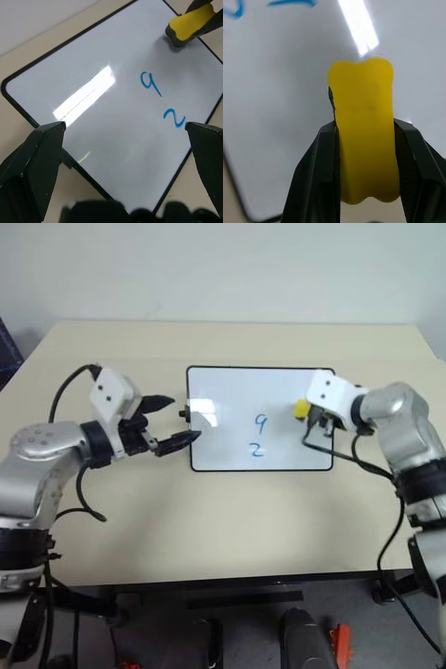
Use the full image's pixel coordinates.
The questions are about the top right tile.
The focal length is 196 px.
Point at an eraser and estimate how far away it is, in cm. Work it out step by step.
Pixel: (362, 149)
Edge pixels: (359, 62), (369, 196)
Size in pixels = √((369 − 359)² + (196 − 62)²) = 134 px
True size ≈ 5.7 cm
Distance = focal length × true size / size in pixels = 196 × 5.7 / 134 = 8.3 cm
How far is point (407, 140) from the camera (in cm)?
7.2
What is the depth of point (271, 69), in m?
0.143
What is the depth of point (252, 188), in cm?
15.1
